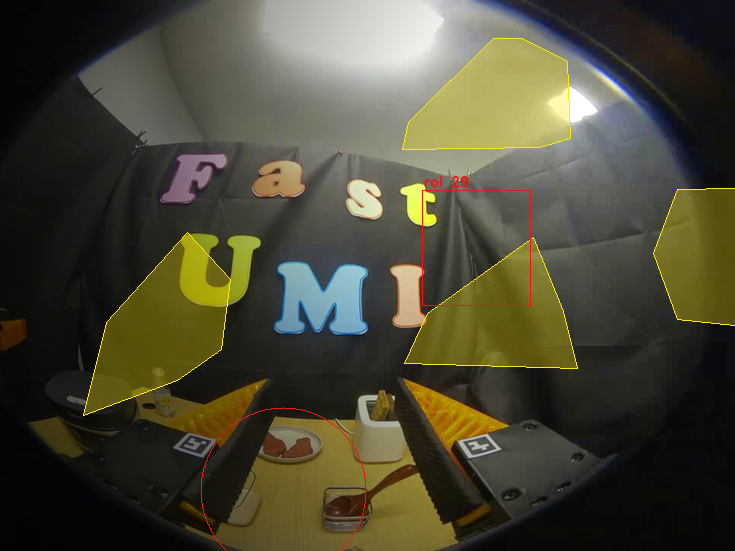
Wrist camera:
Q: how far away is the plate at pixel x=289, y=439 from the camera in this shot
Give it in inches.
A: 20.5 inches
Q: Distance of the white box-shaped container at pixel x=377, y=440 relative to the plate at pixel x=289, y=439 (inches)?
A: 10.5 inches
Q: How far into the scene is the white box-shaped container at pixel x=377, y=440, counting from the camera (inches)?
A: 17.6 inches
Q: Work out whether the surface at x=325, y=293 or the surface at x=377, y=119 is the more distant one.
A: the surface at x=377, y=119
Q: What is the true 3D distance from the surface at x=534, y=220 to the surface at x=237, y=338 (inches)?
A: 50.0 inches
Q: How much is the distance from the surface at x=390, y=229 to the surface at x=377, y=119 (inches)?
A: 56.7 inches
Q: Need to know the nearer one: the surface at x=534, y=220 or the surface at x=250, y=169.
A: the surface at x=534, y=220
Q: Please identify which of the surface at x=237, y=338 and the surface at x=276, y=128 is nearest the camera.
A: the surface at x=237, y=338
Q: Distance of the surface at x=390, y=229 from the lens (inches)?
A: 43.0 inches
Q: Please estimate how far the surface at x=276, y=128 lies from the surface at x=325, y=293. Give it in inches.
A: 85.4 inches
